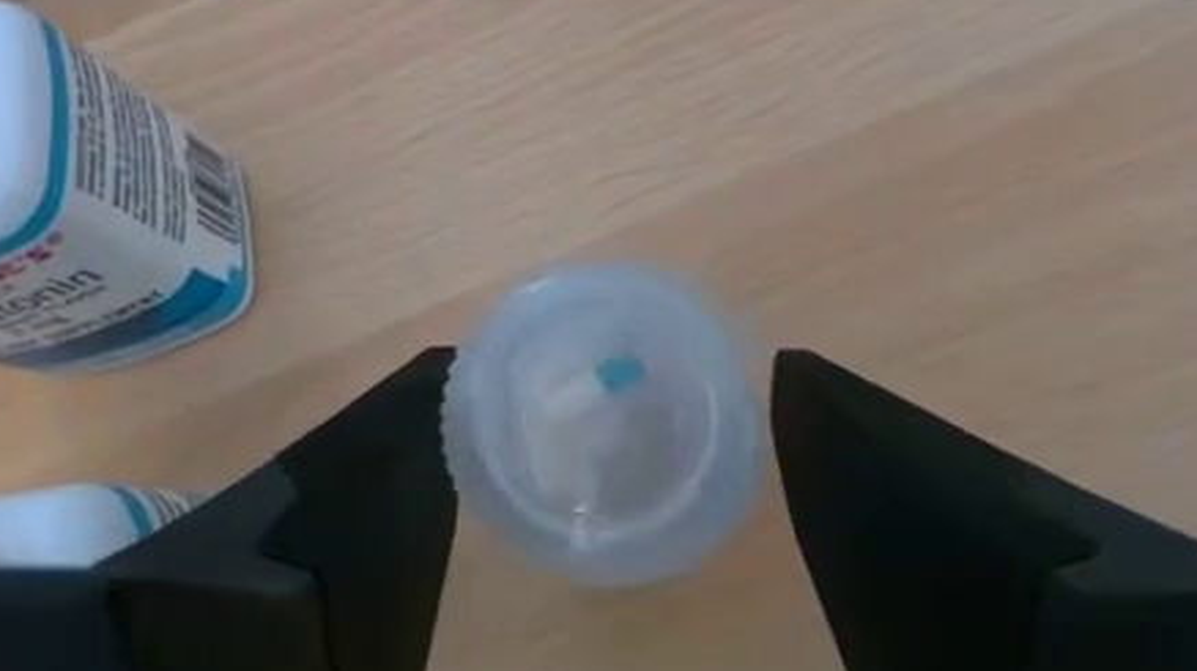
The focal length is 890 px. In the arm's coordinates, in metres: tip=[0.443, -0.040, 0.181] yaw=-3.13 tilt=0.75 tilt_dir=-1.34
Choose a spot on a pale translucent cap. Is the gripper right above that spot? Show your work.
Pale translucent cap: pixel (603, 425)
Where the gripper would land: (615, 402)
Offset right in the picture ≈ 0.001 m
Offset up in the picture ≈ -0.006 m
Picture right, in the arm's axes = (cos(yaw), sin(yaw)) = (cos(-3.13), sin(-3.13)) = (-1.000, -0.012)
Picture up, in the arm's axes = (-sin(yaw), cos(yaw)) = (0.012, -1.000)
Move = offset right × picture right + offset up × picture up = 0.001 × (-1.000, -0.012) + (-0.006) × (0.012, -1.000) = (-0.001, 0.006) m
Goal = tip + move = (0.443, -0.040) + (-0.001, 0.006) = (0.442, -0.034) m
Length of the move = √((-0.001)² + 0.006²) = 0.006 m
Lined up (within 0.02 m)? 0.006 < 0.02, so yes
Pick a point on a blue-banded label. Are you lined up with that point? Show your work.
Blue-banded label: pixel (121, 245)
Where the gripper would land: (615, 402)
Offset right in the picture ≈ -0.073 m
Offset up in the picture ≈ 0.027 m
Picture right, in the arm's axes = (cos(yaw), sin(yaw)) = (cos(-3.13), sin(-3.13)) = (-1.000, -0.012)
Picture up, in the arm's axes = (-sin(yaw), cos(yaw)) = (0.012, -1.000)
Move = offset right × picture right + offset up × picture up = -0.073 × (-1.000, -0.012) + 0.027 × (0.012, -1.000) = (0.073, -0.026) m
Goal = tip + move = (0.443, -0.040) + (0.073, -0.026) = (0.516, -0.066) m
Length of the move = √(0.073² + (-0.026)²) = 0.077 m
Lined up (within 0.02 m)? 0.077 ≥ 0.02, so no
